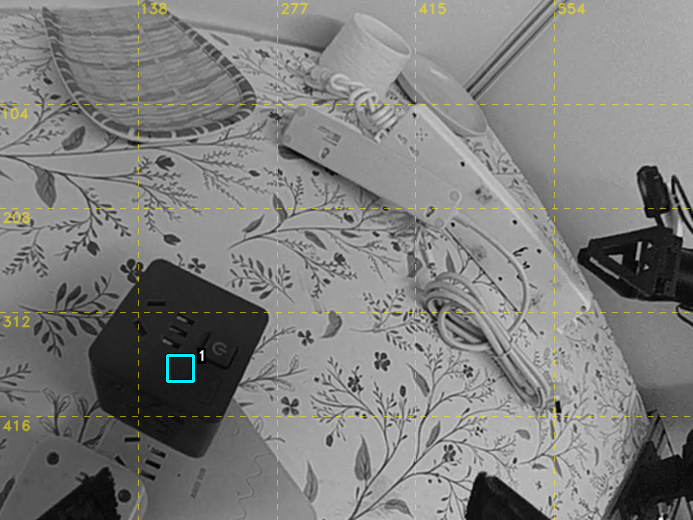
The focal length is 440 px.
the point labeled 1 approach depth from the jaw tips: 7.4 cm
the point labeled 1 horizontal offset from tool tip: 4.4 cm to the left
